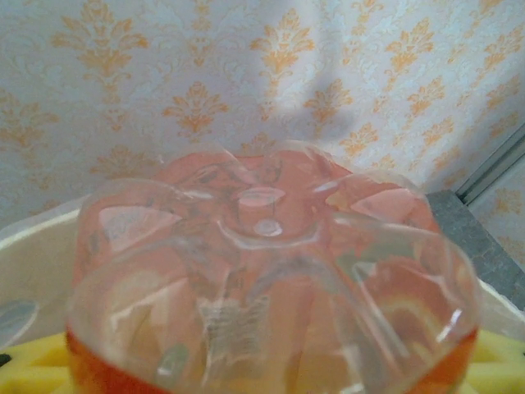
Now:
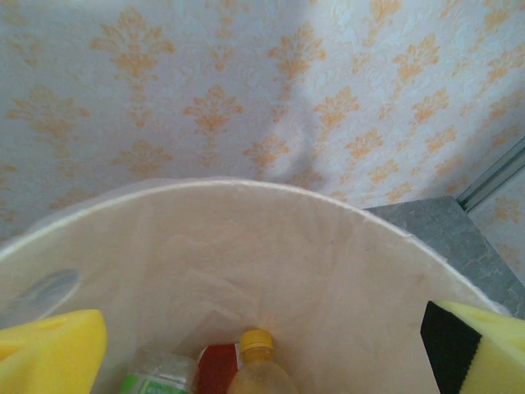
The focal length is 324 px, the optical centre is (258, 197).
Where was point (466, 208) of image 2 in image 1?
[466, 202]
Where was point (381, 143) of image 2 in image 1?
[376, 138]
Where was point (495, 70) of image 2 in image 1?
[491, 55]
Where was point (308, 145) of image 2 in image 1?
[299, 143]
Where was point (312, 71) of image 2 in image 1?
[300, 62]
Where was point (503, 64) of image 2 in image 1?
[500, 49]
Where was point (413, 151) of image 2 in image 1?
[410, 145]
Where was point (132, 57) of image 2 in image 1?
[101, 53]
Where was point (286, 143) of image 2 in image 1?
[277, 142]
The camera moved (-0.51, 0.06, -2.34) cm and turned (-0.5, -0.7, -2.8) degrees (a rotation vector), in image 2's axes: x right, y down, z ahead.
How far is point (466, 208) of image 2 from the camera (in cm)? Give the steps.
Match in image 1: (466, 202)
Lens distortion: small
Without the rotation = (466, 202) rotated by (0.5, 0.7, 2.8) degrees = (471, 210)
Shift in x = 471 - 466 = 5 px, too small to triangulate
Depth: about 67.1 cm
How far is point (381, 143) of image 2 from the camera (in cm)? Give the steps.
Match in image 1: (376, 138)
Lens distortion: small
Without the rotation = (376, 138) rotated by (0.5, 0.7, 2.8) degrees = (384, 141)
Shift in x = 384 - 381 = 3 px, too small to triangulate
Depth: about 44.7 cm
